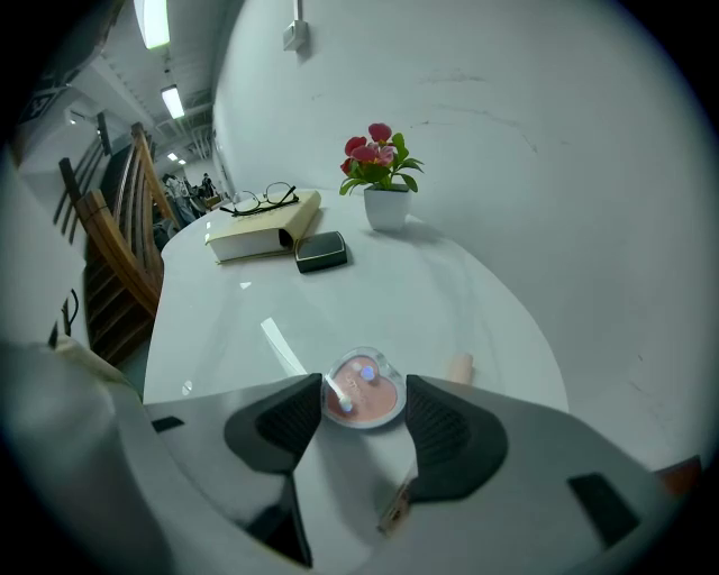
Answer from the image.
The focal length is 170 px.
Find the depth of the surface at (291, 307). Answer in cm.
~17.4 centimetres
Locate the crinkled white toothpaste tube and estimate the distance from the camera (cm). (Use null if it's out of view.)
null
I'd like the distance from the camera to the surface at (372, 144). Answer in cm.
~19.6 centimetres
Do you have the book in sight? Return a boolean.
true
